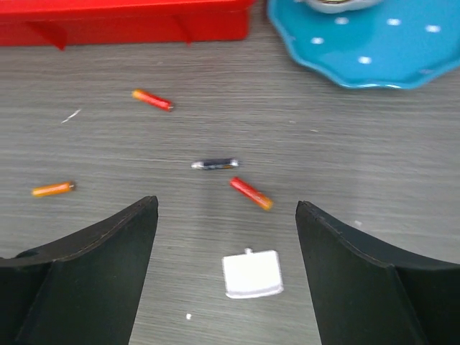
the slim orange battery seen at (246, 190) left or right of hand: right
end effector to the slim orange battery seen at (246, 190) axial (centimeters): 6.9
